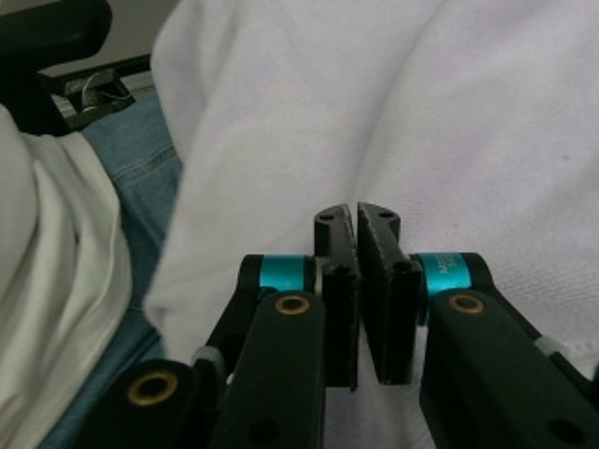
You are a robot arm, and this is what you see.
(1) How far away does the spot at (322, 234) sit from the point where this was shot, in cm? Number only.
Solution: 11.5
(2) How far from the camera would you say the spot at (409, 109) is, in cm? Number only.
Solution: 17.0
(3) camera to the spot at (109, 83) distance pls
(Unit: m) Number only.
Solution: 1.150
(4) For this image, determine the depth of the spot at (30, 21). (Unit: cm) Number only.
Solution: 40.0
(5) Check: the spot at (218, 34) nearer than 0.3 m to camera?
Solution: yes
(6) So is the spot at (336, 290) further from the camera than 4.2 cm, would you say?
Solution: yes
